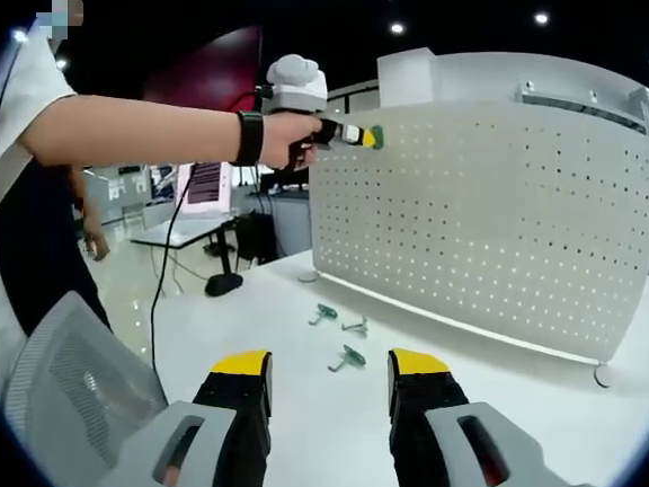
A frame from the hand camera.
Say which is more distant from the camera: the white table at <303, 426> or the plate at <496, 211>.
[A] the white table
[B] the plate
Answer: [B]
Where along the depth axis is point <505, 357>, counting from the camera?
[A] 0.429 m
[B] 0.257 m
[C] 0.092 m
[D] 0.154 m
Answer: [B]
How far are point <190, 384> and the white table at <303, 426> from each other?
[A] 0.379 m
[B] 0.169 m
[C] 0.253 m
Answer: [B]
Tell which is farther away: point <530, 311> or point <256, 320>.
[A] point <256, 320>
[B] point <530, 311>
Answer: [A]
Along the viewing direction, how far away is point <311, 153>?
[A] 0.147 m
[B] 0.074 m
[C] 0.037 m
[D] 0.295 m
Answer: [D]
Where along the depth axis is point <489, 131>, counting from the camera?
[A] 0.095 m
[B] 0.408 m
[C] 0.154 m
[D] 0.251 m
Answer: [D]
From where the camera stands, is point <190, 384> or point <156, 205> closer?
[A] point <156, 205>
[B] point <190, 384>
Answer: [B]
